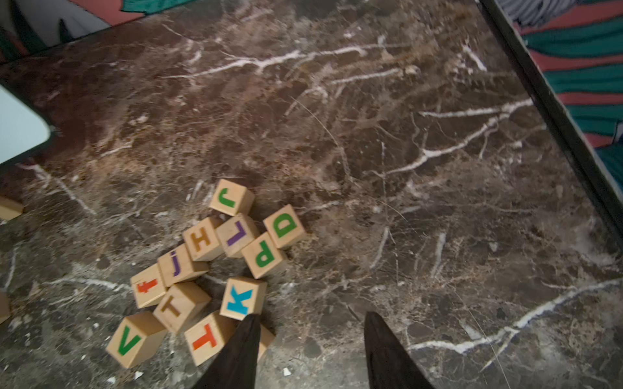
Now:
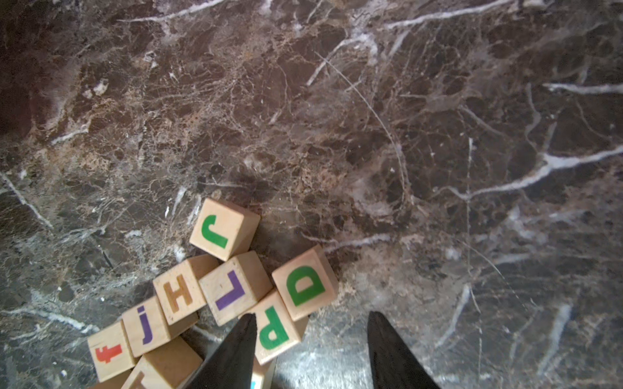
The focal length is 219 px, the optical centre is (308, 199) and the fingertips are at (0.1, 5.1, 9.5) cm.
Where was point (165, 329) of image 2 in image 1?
[190, 264]
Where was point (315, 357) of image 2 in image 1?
[293, 285]
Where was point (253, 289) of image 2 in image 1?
[252, 231]
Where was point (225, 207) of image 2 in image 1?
[234, 183]
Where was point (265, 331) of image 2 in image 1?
[259, 255]
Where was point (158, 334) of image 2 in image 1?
[185, 268]
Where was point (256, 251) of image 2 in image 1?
[252, 217]
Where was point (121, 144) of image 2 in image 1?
[156, 154]
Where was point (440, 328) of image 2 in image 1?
[372, 256]
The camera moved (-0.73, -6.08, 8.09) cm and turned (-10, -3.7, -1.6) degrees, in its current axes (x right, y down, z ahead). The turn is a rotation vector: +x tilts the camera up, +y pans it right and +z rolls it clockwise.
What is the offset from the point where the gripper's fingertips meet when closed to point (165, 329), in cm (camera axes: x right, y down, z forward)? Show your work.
In image 1: (190, 264)
Lens distortion: small
With the camera's turn undone = (190, 264) rotated by (10, 3.7, 1.6) degrees = (210, 220)
Disparity in y = 220 - 329 = -109 px
Pixels from centre = 220 - 199 = 21 px
Depth = (focal length * move down - pixels from centre * move ahead) / disparity = (219 * (-6.08) - 21 * 8.09) / (-109) = (-1331.52 - 169.89) / (-109) = -1501.41 / (-109) = 13.8 cm
Right of the camera: about -9.0 cm
Down from the camera: about 7.7 cm
From the fingertips = (right, down, depth) - fingertips = (-9.0, 7.7, 13.8) - (0.1, 5.1, 9.5) = (-9.1, 2.6, 4.3) cm
Would the fingertips close on that exact spot? no
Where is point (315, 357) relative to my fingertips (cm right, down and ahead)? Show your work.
In image 1: (293, 285)
Lens distortion: small
With the camera's turn undone = (293, 285) rotated by (10, 3.7, 1.6) degrees = (306, 243)
Disparity in y = 243 - 357 = -114 px
Pixels from centre = 243 - 199 = 44 px
Depth = (focal length * move down - pixels from centre * move ahead) / disparity = (219 * (-6.08) - 44 * 8.09) / (-114) = (-1331.52 - 355.96) / (-114) = -1687.48 / (-114) = 14.8 cm
Right of the camera: about 0.5 cm
Down from the camera: about 10.0 cm
From the fingertips = (right, down, depth) - fingertips = (0.5, 10.0, 14.8) - (0.1, 5.1, 9.5) = (0.4, 4.9, 5.3) cm
Would the fingertips close on that exact spot? no
